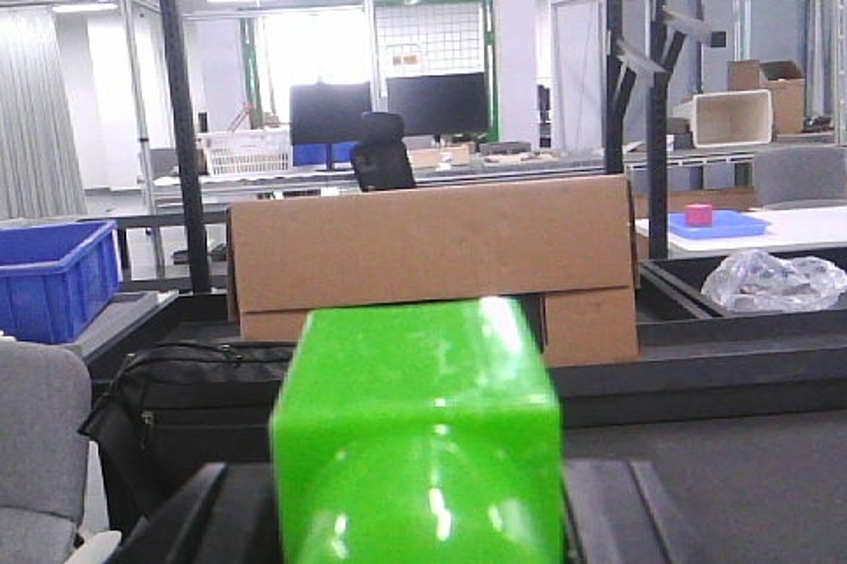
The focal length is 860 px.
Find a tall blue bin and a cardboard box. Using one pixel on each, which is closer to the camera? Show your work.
Tall blue bin: at (35, 284), depth ~ 142.9 cm
Cardboard box: at (530, 237), depth ~ 96.2 cm
Compare the depths: 96.2 < 142.9
Answer: cardboard box
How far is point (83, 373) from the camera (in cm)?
116.6
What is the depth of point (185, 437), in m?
0.82
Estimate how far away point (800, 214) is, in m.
2.40
